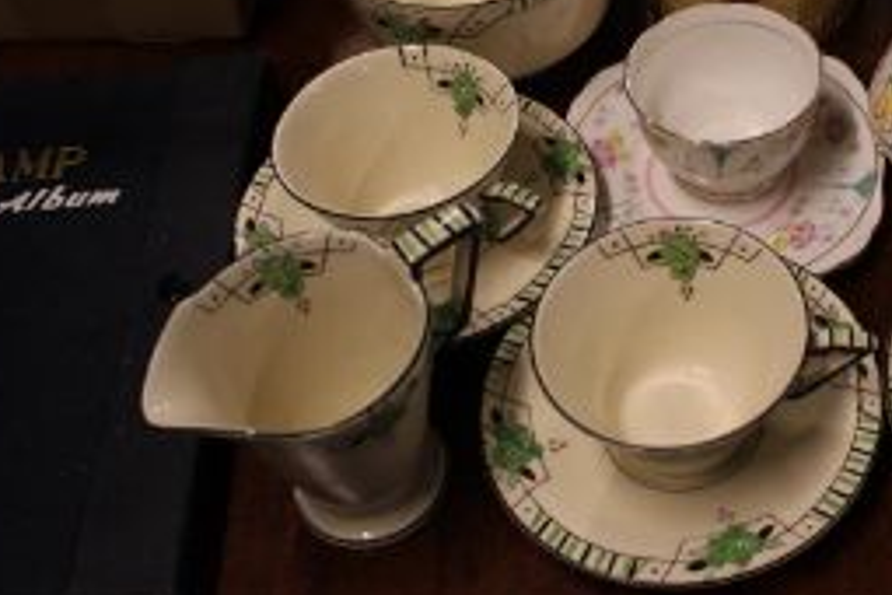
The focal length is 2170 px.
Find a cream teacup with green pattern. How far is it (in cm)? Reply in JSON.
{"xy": [680, 348], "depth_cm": 80.7}
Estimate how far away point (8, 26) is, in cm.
90.2
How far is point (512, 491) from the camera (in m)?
0.76
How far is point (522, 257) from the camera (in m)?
0.82
